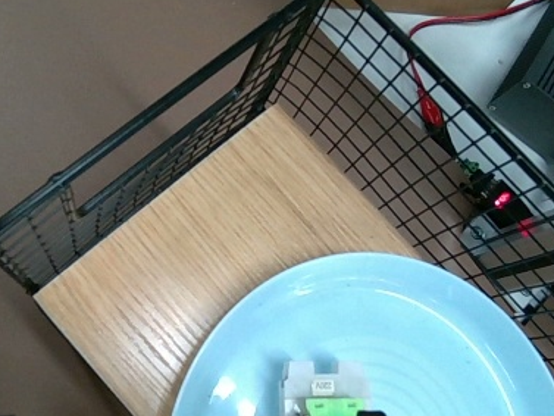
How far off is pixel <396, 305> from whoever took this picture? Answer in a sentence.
The camera sees pixel <396, 305> at a depth of 27.5cm.
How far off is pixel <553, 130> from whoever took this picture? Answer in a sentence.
The camera sees pixel <553, 130> at a depth of 50.6cm.
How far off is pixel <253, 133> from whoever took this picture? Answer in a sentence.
The camera sees pixel <253, 133> at a depth of 28.7cm.
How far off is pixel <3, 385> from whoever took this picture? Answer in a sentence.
The camera sees pixel <3, 385> at a depth of 36.2cm.
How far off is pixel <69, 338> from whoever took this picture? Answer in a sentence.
The camera sees pixel <69, 338> at a depth of 23.6cm.
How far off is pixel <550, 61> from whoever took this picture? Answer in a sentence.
The camera sees pixel <550, 61> at a depth of 49.6cm.
